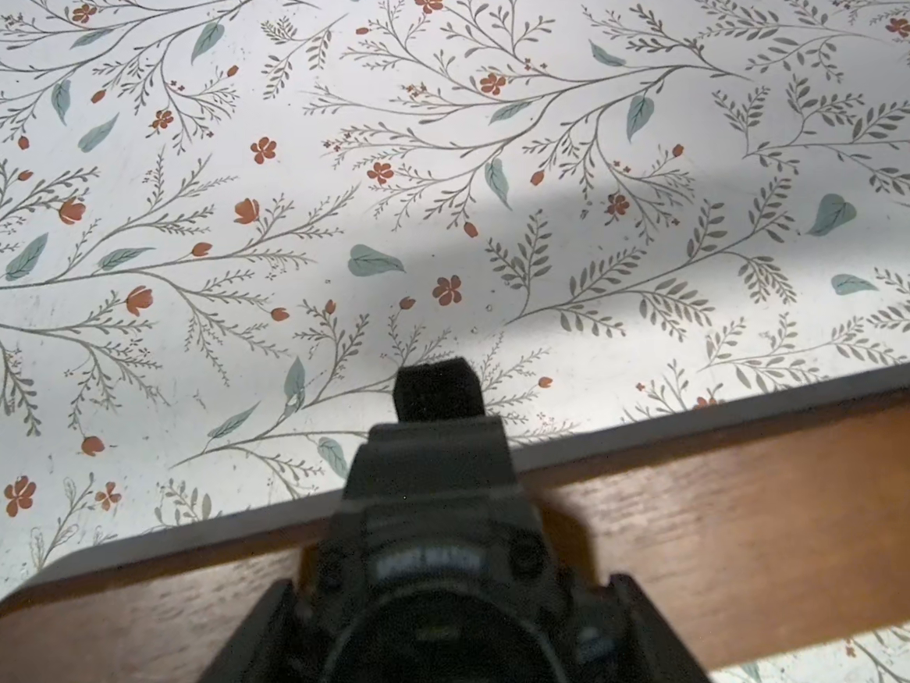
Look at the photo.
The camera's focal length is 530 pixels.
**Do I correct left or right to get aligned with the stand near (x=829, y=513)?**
right

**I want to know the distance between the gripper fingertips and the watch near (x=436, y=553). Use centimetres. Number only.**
3.0

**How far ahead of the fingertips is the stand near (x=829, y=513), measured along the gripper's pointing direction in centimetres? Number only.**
1.0

